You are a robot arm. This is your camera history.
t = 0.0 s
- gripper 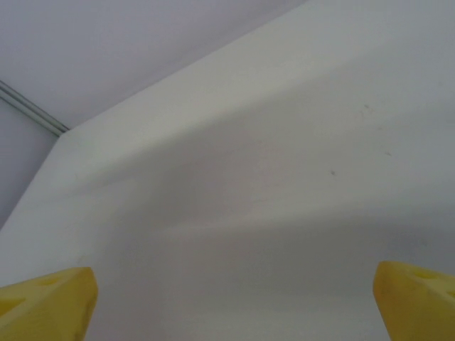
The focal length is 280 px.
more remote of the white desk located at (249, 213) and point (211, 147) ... Point (211, 147)
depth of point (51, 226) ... 47cm
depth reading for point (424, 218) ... 18cm
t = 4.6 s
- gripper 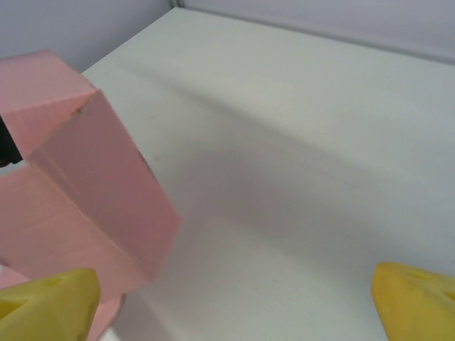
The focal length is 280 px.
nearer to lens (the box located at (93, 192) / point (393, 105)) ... The box located at (93, 192)
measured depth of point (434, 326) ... 7cm
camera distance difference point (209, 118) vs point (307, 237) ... 15cm
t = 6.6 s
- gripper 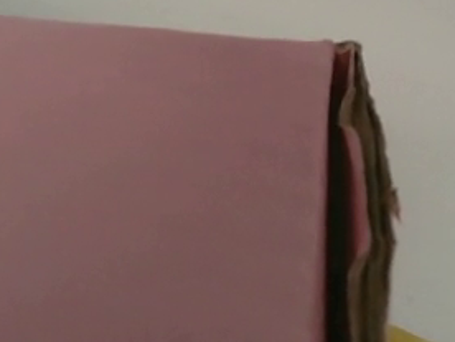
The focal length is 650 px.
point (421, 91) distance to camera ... 38cm
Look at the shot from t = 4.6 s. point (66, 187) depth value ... 13cm
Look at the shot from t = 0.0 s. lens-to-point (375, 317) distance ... 16cm
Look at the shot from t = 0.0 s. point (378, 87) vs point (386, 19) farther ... Point (386, 19)
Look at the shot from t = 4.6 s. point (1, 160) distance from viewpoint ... 18cm
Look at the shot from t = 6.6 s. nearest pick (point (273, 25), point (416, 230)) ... Point (416, 230)
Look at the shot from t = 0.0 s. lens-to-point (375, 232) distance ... 19cm
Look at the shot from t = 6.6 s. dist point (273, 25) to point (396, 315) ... 18cm
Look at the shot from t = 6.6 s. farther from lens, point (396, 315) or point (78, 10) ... Point (78, 10)
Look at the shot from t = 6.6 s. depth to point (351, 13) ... 41cm
